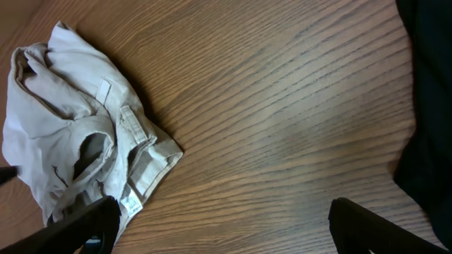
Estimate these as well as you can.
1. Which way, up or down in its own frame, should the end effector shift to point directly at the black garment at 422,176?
down
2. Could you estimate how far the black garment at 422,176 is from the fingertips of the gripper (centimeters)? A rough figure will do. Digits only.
19
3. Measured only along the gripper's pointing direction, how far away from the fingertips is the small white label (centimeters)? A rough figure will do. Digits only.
16
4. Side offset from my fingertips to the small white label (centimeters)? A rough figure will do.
left 12
